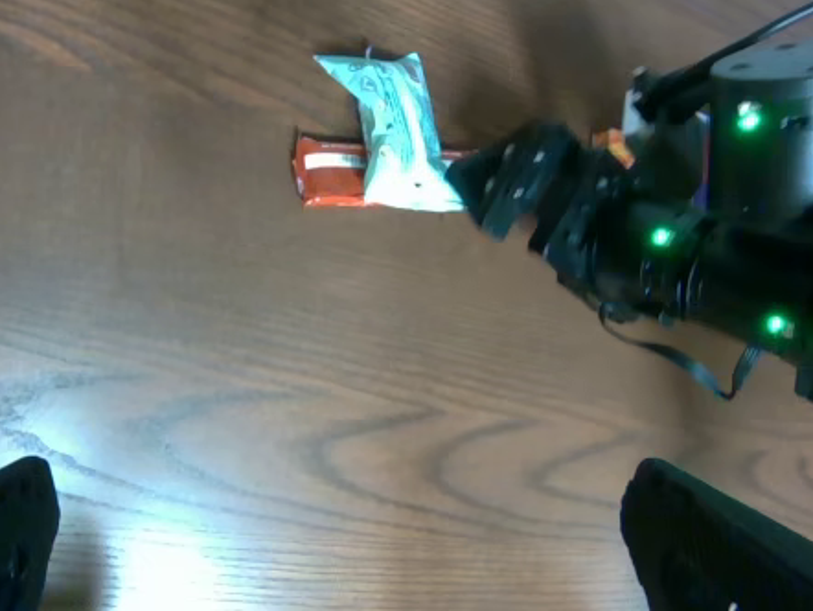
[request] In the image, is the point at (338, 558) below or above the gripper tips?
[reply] Below
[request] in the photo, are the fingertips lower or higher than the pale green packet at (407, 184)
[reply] Lower
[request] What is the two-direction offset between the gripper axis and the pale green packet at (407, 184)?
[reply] 4.5 cm right and 3.9 cm down
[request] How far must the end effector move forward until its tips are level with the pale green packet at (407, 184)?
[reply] Approx. 29.4 cm
